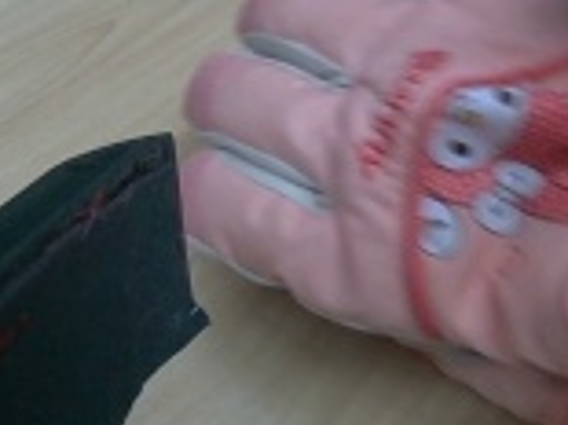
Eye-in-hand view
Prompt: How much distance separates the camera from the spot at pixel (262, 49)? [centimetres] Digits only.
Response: 21.8

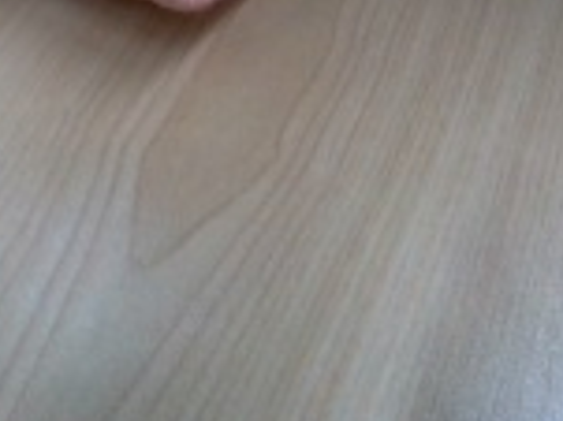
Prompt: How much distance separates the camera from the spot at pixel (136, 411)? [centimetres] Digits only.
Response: 12.2

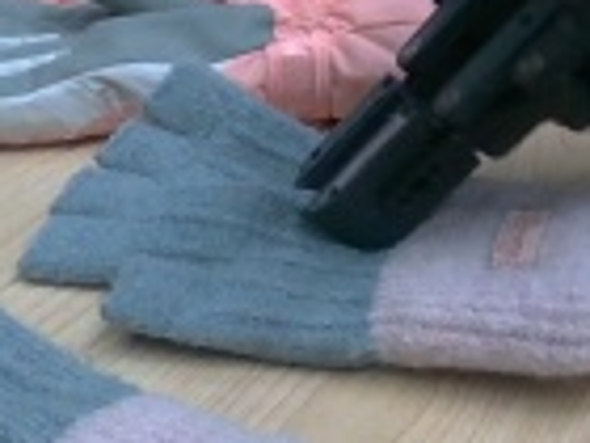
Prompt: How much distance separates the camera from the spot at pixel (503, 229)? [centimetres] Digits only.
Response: 24.9

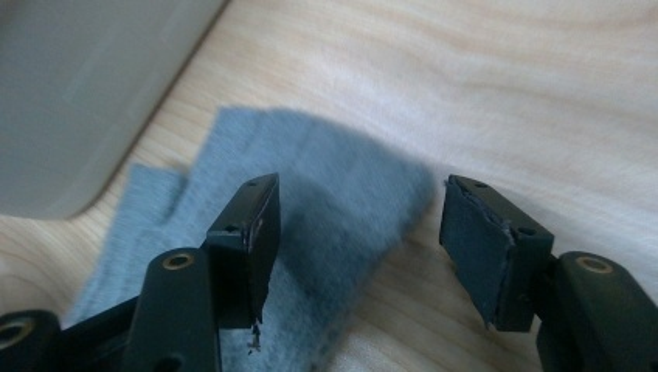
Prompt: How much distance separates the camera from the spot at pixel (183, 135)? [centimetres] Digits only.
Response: 16.2

